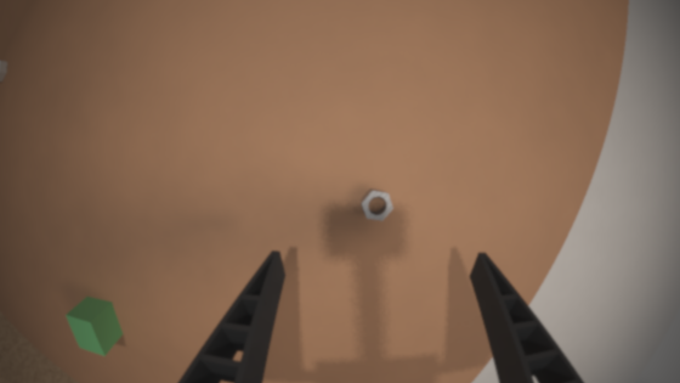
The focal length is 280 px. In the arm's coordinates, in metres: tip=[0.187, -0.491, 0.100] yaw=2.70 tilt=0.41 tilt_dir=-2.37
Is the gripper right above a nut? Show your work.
Nut: at (381, 210)
Going straight down, the gripper lands at: (365, 236)
Error right in the image ≈ 0.008 m
Error up in the image ≈ 0.017 m
Image right, in the arm's axes = (cos(yaw), sin(yaw)) = (cos(2.70), sin(2.70)) = (-0.904, 0.427)
Image up, in the arm's axes = (-sin(yaw), cos(yaw)) = (-0.427, -0.904)
Move = error right × image right + error up × image up = 0.008 × (-0.904, 0.427) + 0.017 × (-0.427, -0.904) = (-0.014, -0.012) m
Goal = tip + move = (0.187, -0.491) + (-0.014, -0.012) = (0.173, -0.503) m
Distance to move = √((-0.014)² + (-0.012)²) = 0.018 m
Lined up (within 0.02 m)? 0.018 < 0.02, so yes
